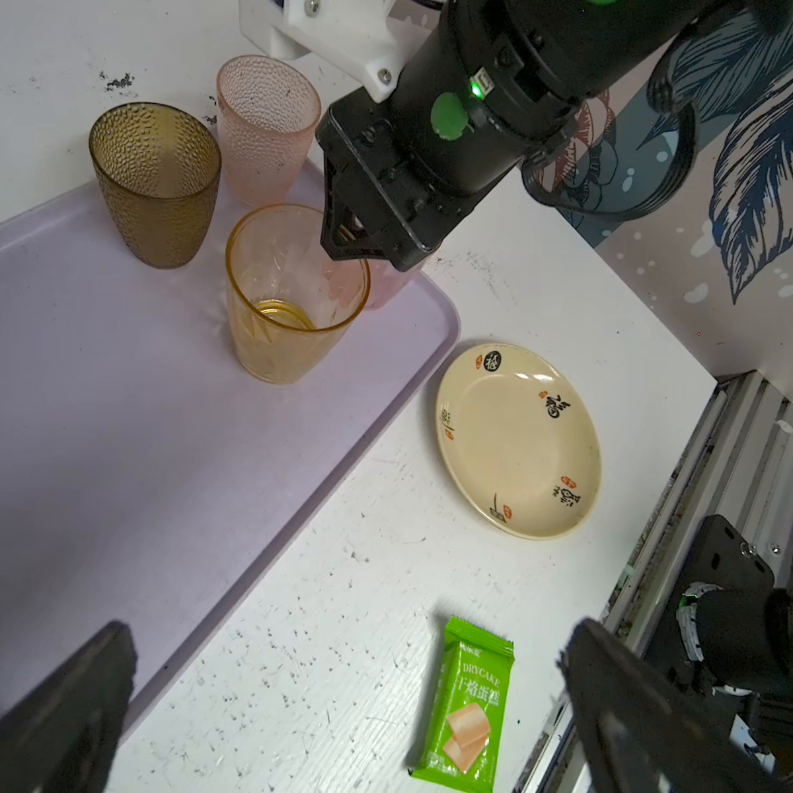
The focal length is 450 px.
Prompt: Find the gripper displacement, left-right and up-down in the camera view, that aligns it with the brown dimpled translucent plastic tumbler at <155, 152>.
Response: Jog 12.8 centimeters left and 8.4 centimeters up.

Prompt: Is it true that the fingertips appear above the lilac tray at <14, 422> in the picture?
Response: No.

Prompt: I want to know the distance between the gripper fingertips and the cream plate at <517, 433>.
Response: 31.0 centimeters from the fingertips.

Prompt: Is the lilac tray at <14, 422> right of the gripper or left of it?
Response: The lilac tray? left.

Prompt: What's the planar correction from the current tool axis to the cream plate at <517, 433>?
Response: Shift 14.3 centimeters right and 11.2 centimeters down.

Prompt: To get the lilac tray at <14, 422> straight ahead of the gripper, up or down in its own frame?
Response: You'd move down.

